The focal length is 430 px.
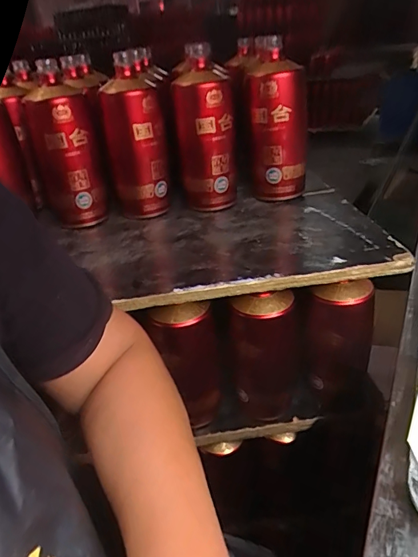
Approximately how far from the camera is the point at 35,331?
0.256 metres

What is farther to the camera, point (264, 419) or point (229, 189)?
point (229, 189)

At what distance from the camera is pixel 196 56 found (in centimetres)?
56.4

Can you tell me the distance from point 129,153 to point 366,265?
34.6 cm

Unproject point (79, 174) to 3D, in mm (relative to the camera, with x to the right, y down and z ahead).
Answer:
(-173, -138, 567)

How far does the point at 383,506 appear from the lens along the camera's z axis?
0.972ft

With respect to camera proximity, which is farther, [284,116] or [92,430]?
[284,116]

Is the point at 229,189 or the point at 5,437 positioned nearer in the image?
the point at 5,437

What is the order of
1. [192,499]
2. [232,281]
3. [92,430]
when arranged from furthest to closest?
[232,281] > [92,430] > [192,499]

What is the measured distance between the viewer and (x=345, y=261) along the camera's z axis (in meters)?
0.441

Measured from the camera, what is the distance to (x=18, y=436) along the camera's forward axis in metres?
0.196

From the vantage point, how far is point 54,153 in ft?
1.830

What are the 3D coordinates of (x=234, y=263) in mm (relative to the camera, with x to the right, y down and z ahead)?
(28, -16, 463)

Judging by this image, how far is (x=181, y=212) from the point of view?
62.6 centimetres

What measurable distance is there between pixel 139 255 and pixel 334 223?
245mm

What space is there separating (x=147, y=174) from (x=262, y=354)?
0.291 metres

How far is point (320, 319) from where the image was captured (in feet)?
1.633

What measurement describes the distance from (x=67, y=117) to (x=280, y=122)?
27.5 cm

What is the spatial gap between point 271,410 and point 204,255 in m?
0.214

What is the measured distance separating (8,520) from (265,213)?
0.475 metres

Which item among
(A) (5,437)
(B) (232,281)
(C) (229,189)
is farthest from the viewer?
(C) (229,189)

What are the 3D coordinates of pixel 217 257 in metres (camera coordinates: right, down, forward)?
(0.009, -0.024, 0.481)

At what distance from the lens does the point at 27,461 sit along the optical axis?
0.197 metres
